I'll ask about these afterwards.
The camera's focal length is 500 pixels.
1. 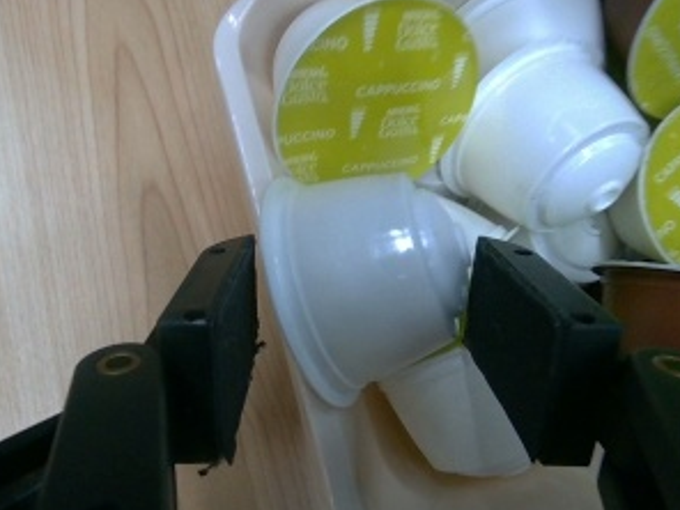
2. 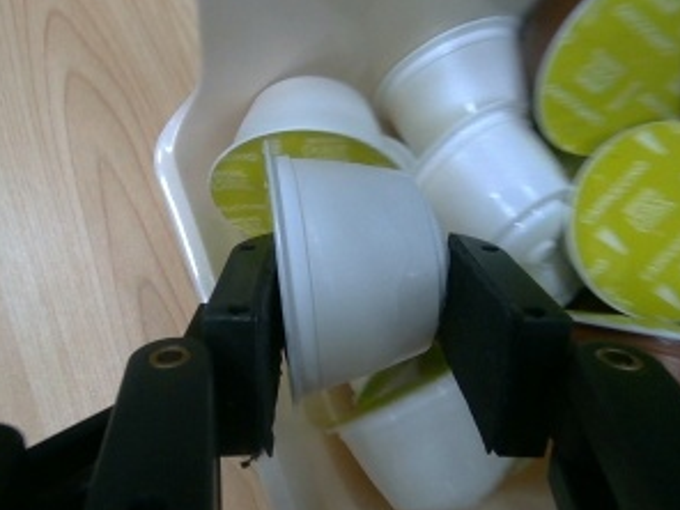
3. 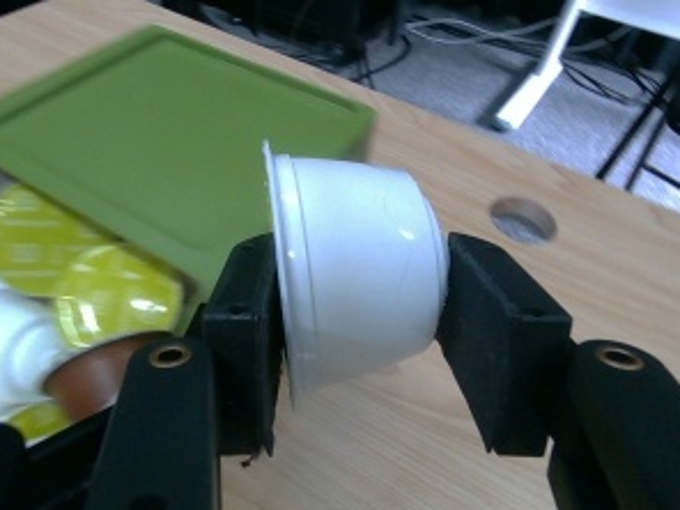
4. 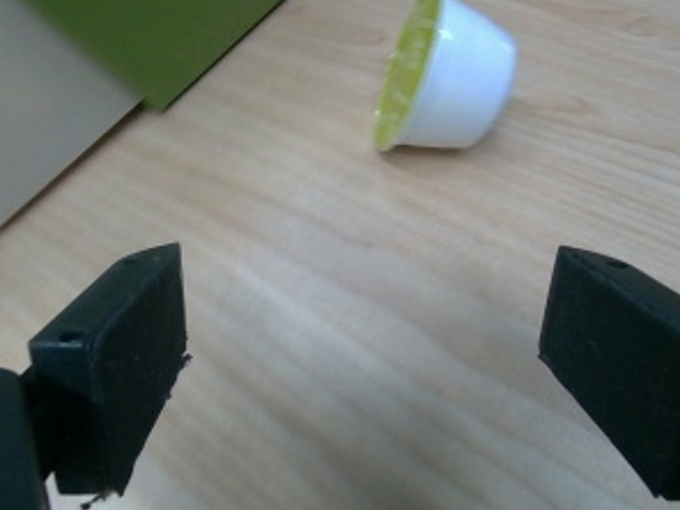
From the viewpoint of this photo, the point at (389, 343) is 13.9 centimeters away.
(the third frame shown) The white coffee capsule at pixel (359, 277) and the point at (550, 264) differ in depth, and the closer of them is the white coffee capsule at pixel (359, 277).
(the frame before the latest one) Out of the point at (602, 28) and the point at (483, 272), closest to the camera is the point at (483, 272).
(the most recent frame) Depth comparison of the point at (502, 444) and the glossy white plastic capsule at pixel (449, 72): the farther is the glossy white plastic capsule at pixel (449, 72).
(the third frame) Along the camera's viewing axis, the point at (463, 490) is 24.8 centimeters out.
